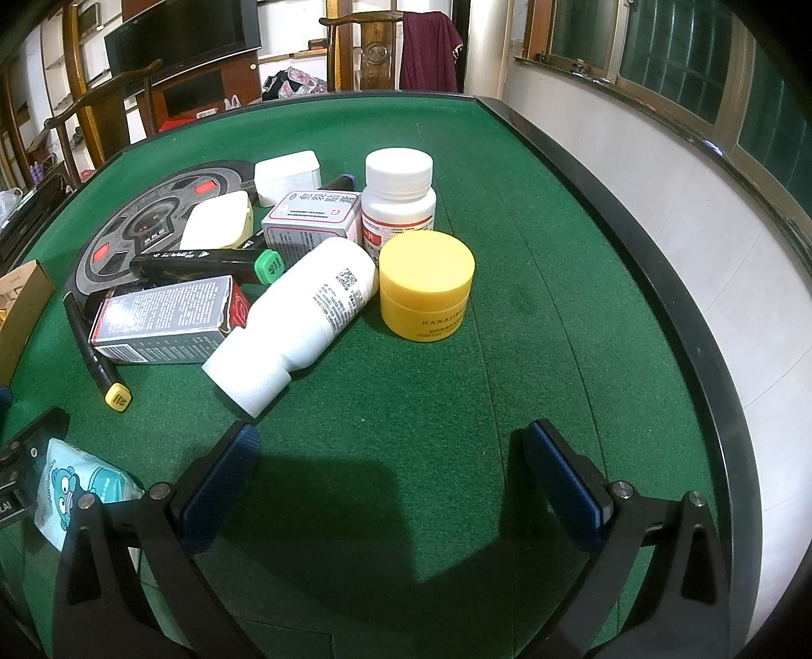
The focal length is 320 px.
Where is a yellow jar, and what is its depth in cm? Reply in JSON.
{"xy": [427, 268], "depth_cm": 12.1}
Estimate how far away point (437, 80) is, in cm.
82.7
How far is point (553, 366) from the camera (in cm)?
13.3
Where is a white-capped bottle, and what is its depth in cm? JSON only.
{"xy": [314, 300], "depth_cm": 11.4}
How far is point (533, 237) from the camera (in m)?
0.191
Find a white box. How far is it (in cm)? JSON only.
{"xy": [283, 175], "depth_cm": 19.9}
